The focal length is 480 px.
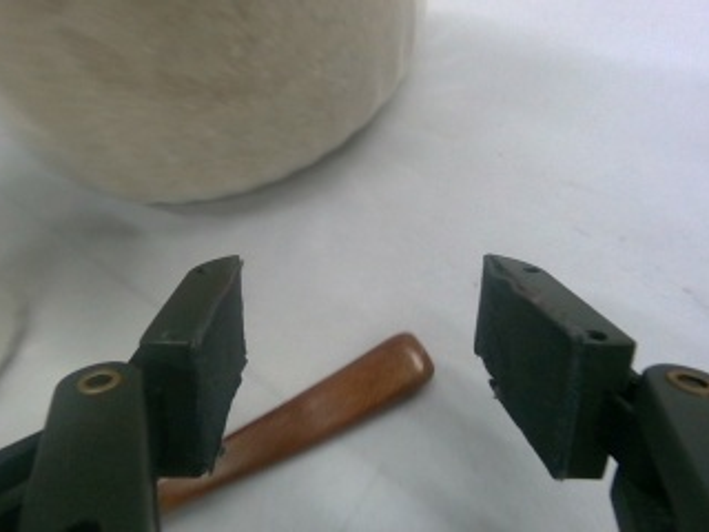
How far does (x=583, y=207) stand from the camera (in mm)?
160

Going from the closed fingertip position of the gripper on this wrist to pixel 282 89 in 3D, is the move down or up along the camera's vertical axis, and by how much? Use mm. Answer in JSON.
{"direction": "up", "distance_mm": 55}

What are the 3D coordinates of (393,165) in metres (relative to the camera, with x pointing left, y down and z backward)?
(-0.014, -0.037, -0.180)

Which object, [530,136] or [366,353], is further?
[530,136]

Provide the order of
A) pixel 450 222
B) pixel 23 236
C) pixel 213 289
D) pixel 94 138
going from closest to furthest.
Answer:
pixel 213 289, pixel 94 138, pixel 450 222, pixel 23 236

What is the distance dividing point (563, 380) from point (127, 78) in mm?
115

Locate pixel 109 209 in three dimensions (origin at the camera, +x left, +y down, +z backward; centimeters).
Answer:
(10.0, -2.3, -18.9)

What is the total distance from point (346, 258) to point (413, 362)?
0.04 m

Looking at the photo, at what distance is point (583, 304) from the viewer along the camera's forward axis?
0.08 meters

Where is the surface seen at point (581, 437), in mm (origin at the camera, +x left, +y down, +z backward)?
(-34, 26, -75)

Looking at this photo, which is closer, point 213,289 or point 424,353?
point 213,289

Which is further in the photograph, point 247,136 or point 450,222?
point 450,222

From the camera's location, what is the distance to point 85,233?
0.603ft

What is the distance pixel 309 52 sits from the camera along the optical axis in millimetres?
130

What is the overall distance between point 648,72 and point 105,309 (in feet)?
0.71

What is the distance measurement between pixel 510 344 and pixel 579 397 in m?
0.02

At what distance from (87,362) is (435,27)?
0.655 ft

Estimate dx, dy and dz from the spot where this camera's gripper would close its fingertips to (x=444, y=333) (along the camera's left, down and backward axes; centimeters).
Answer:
(-2.6, 1.3, -3.0)

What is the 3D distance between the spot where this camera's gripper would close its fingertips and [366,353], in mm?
32

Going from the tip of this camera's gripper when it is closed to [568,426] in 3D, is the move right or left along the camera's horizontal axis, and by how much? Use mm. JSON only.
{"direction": "right", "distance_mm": 32}

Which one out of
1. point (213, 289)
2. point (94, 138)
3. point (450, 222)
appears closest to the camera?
point (213, 289)

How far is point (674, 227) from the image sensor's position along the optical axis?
0.15m

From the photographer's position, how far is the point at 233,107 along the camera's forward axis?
0.13 meters

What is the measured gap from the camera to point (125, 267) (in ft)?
0.56

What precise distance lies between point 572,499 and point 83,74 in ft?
0.51

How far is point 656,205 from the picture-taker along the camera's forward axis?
157 millimetres

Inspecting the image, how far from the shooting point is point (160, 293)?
16.4 centimetres
